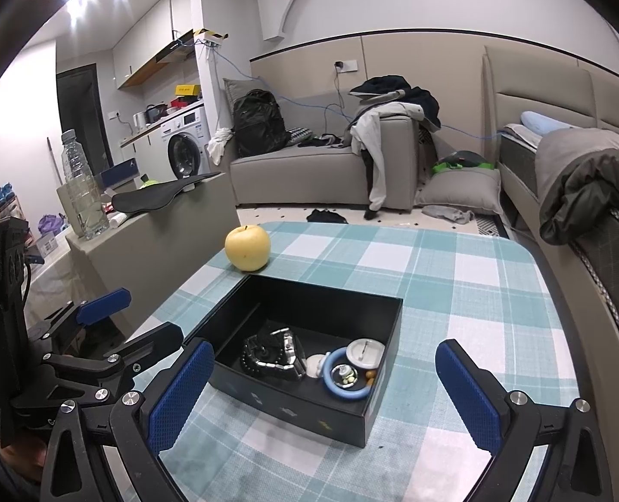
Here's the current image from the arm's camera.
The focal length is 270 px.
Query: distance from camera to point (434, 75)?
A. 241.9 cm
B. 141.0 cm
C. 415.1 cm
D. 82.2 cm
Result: B
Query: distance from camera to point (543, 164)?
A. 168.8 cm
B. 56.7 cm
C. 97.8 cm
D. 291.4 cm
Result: B
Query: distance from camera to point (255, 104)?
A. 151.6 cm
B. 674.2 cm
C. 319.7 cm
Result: A
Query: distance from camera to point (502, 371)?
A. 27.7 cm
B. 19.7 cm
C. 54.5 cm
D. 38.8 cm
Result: B
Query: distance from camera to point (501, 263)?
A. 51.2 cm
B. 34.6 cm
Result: B
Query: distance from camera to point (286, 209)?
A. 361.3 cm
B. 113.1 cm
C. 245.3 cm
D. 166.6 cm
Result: D
